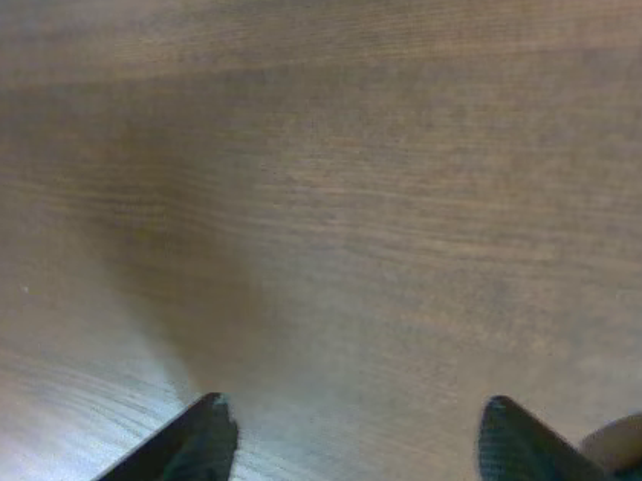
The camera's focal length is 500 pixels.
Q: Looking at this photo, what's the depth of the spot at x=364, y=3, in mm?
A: The spot at x=364, y=3 appears at a camera distance of 263 mm.
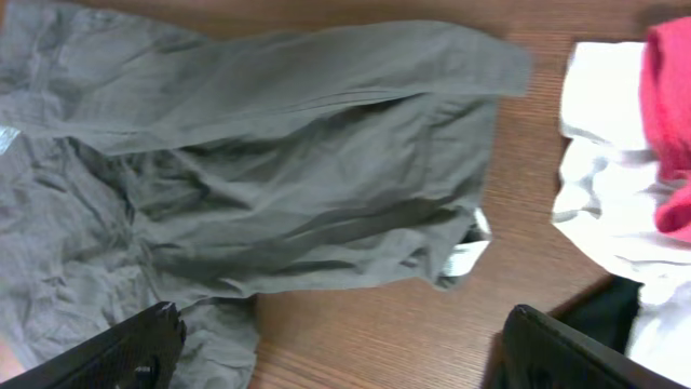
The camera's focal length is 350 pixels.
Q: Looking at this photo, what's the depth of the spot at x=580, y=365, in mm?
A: The spot at x=580, y=365 appears at a camera distance of 67 mm.
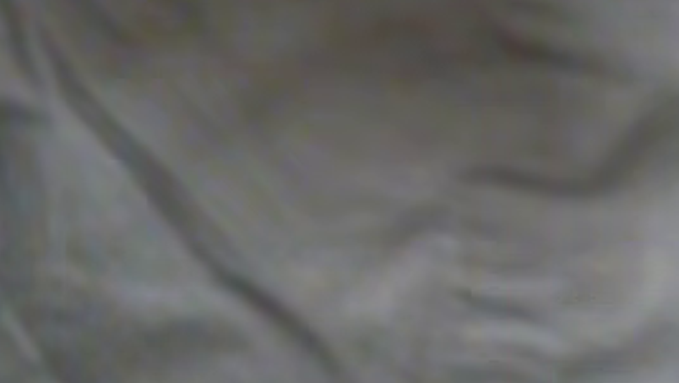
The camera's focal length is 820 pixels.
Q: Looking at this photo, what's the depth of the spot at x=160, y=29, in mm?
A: The spot at x=160, y=29 appears at a camera distance of 228 mm.
